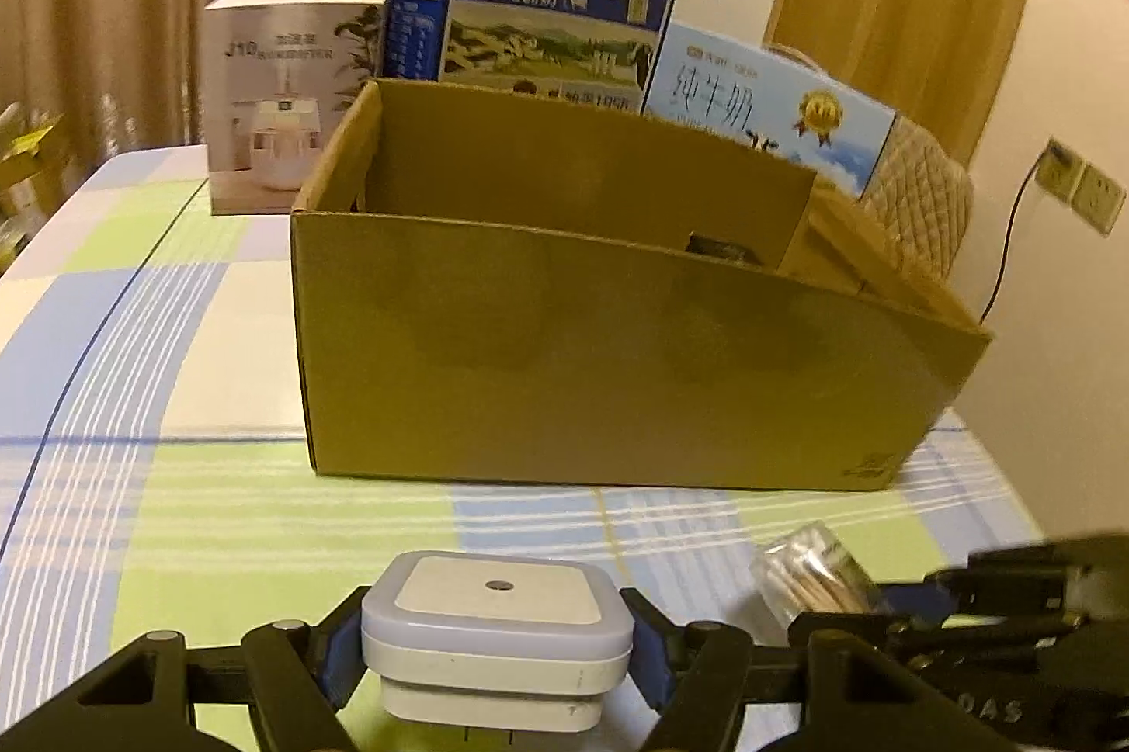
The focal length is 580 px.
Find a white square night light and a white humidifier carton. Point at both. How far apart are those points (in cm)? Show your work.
White square night light: pixel (498, 642), depth ≈ 11.1 cm
White humidifier carton: pixel (281, 114), depth ≈ 35.3 cm
Difference in the image plane ≈ 33.3 cm
Depth difference = 35.3 - 11.1 = 24.2 cm
Straight-line distance = √(difference in the image plane² + depth difference²) = √(33.3² + 24.2²) = 41.2 cm
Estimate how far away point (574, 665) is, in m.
0.11
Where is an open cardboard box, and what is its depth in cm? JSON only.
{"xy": [592, 371], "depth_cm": 21.8}
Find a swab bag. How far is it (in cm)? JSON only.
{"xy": [811, 579], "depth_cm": 19.0}
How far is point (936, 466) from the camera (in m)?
0.34
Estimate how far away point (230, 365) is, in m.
0.29
